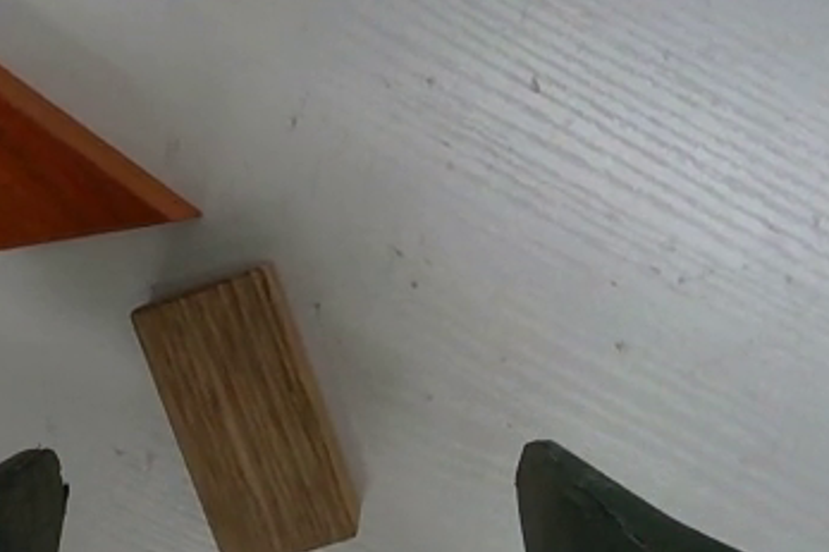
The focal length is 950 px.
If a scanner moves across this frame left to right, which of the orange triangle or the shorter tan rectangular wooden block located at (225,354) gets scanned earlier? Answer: the orange triangle
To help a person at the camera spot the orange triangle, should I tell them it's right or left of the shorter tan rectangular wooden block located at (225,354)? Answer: left
